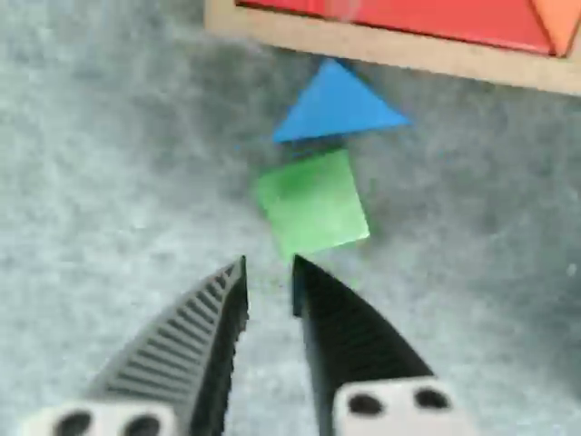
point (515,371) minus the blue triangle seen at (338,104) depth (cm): 5
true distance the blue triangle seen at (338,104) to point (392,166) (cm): 3
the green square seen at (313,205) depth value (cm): 15
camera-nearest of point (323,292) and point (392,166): point (323,292)
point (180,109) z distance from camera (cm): 15
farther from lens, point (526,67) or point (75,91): point (75,91)
